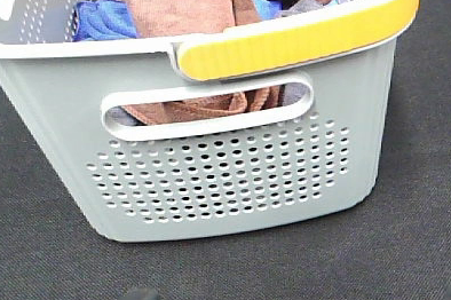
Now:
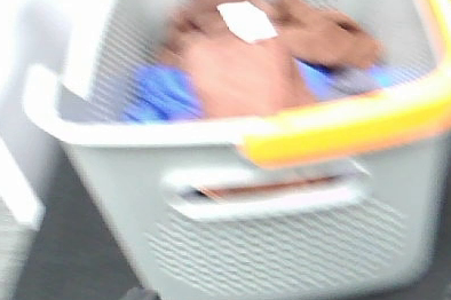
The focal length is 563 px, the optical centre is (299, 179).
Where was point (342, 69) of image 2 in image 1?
[295, 0]
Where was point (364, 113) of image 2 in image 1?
[305, 20]
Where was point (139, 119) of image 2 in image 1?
hidden
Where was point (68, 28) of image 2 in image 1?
out of view
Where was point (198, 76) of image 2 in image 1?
[137, 2]
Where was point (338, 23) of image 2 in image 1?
out of view
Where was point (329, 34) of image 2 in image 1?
out of view
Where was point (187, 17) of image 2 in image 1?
out of view
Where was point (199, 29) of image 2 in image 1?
out of view
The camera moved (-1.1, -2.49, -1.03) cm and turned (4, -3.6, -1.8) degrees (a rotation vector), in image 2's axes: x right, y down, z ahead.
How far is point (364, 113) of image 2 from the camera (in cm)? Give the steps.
Match in image 1: (305, 20)
Lens distortion: small
With the camera's turn undone = (305, 20) rotated by (-4, 3.6, 1.8) degrees = (344, 62)
Disparity in y = 62 - 113 = -51 px
Pixels from centre = 62 - 179 = -117 px
Depth = (focal length · move down - pixels from centre · move ahead) / disparity = (563 · (-2.49) - (-117) · (-1.03)) / (-51) = (-1401.87 - 120.51) / (-51) = -1522.38 / (-51) = 29.9 cm
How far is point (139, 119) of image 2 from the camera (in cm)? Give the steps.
Match in image 1: hidden, so can't triangulate
Depth ≈ 49.9 cm
